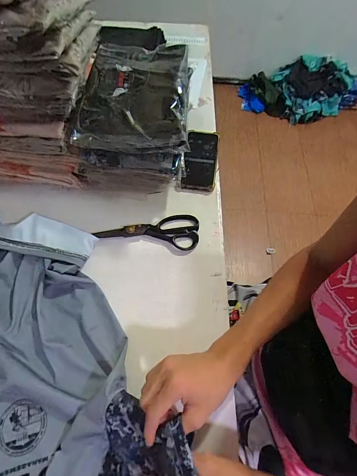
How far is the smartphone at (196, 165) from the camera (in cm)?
62.1
